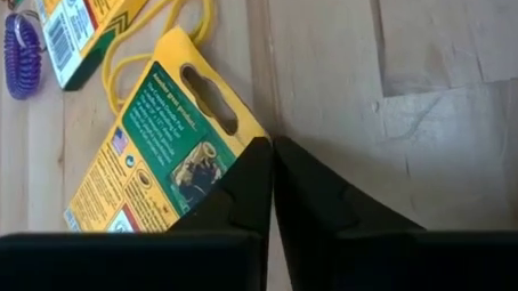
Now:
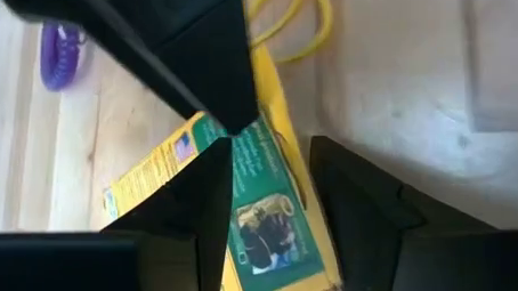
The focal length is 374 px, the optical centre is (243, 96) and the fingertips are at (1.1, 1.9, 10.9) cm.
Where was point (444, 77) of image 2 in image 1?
[357, 48]
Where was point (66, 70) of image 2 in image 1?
[30, 77]
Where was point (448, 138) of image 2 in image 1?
[364, 105]
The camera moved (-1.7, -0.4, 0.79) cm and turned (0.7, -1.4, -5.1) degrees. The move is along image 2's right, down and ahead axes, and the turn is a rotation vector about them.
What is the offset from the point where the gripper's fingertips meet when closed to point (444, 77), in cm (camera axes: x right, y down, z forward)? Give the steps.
Same point in image 1: (357, 48)
Lens distortion: small
Without the rotation = (357, 48) rotated by (-0.7, 1.4, 5.1) degrees = (371, 63)
Disparity in x = 371 - 444 = -73 px
Pixels from centre = 371 - 243 = 128 px
Depth = (focal length · move right - pixels from centre · move ahead) / disparity = (374 · (-1.7) - 128 · 0.79) / (-73) = (-635.8 - 101.12) / (-73) = -736.92 / (-73) = 10.1 cm
Right of the camera = (x - centre x) · depth / focal length = (444 - 243) · 10.1 / 374 = 5.4 cm
Down from the camera = (y - centre y) · depth / focal length = (77 - 96) · 10.1 / 374 = -0.5 cm
Offset = (right, down, depth) - fingertips = (5.4, -0.5, 10.1) - (1.1, 1.9, 10.9) = (4.3, -2.4, -0.8) cm
If I closed now, would that point be between the fingertips? no
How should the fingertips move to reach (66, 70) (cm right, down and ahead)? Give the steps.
Same point in image 1: (30, 77)
Lens distortion: small
Without the rotation = (30, 77) rotated by (-0.7, 1.4, 5.1) degrees = (44, 64)
Disparity in x = 44 - 66 = -22 px
Pixels from centre = 44 - 243 = -199 px
Depth = (focal length · move right - pixels from centre · move ahead) / disparity = (374 · (-1.7) - (-199) · 0.79) / (-22) = (-635.8 - (-157.21)) / (-22) = -478.59 / (-22) = 21.8 cm
Right of the camera = (x - centre x) · depth / focal length = (66 - 243) · 21.8 / 374 = -10.3 cm
Down from the camera = (y - centre y) · depth / focal length = (70 - 96) · 21.8 / 374 = -1.5 cm
Offset = (right, down, depth) - fingertips = (-10.3, -1.5, 21.8) - (1.1, 1.9, 10.9) = (-11.4, -3.4, 10.9) cm
If I closed now, would that point be between the fingertips? no
